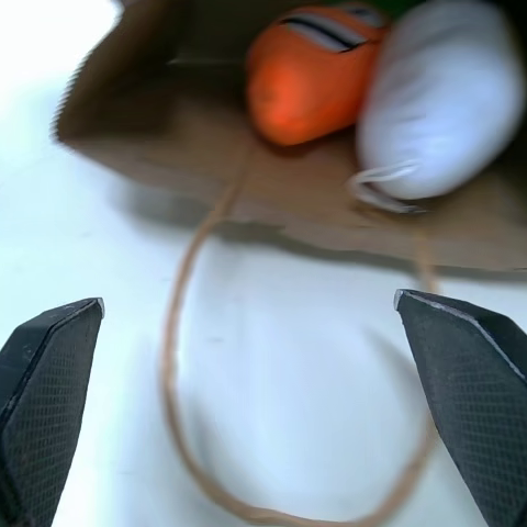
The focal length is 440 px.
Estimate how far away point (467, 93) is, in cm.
14.7
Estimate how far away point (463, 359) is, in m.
0.08
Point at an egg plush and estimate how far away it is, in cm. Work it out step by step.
Pixel: (311, 60)
Endpoints: (249, 50), (367, 88)
Size in pixels = sqrt((367 - 249)^2 + (88 - 50)^2) = 124 px
Physical size ≈ 5.2 cm
Depth = focal length * physical size / size in pixels = 440 * 5.2 / 124 = 18.5 cm
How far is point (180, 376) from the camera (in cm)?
13.7
